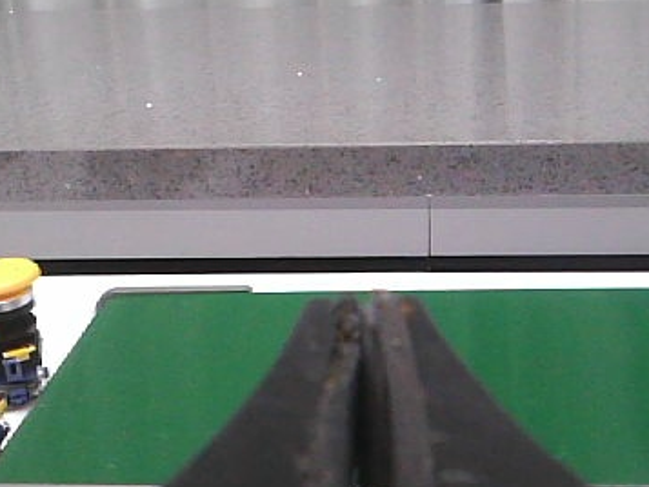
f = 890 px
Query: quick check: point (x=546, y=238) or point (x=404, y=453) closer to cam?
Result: point (x=404, y=453)
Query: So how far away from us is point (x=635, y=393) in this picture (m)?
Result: 0.364m
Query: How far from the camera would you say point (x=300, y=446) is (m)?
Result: 0.083m
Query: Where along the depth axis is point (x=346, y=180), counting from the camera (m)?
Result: 0.609m
